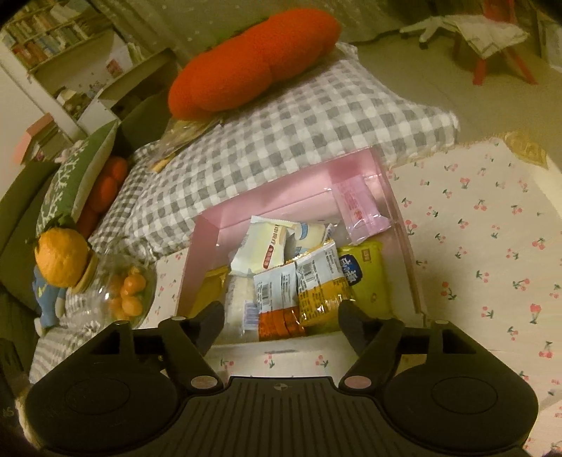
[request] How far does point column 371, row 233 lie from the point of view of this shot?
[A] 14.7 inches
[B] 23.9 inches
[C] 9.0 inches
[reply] C
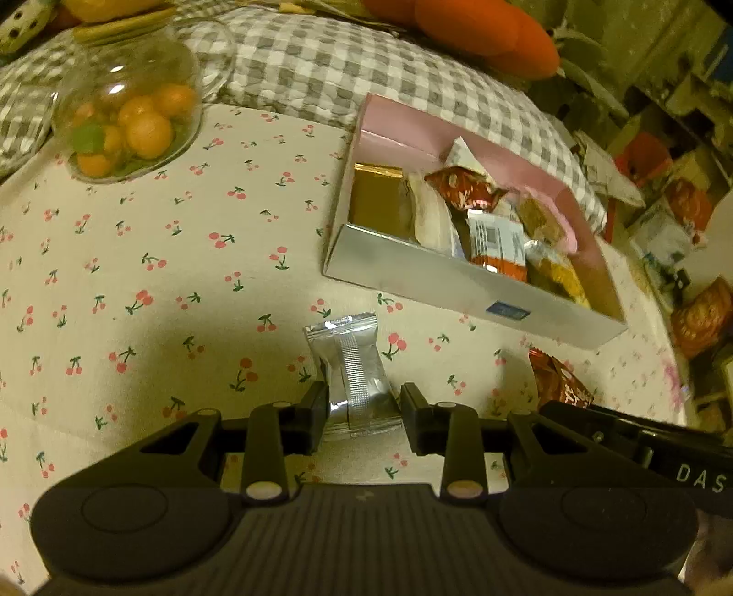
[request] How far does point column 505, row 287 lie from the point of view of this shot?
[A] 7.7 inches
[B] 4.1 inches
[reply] A
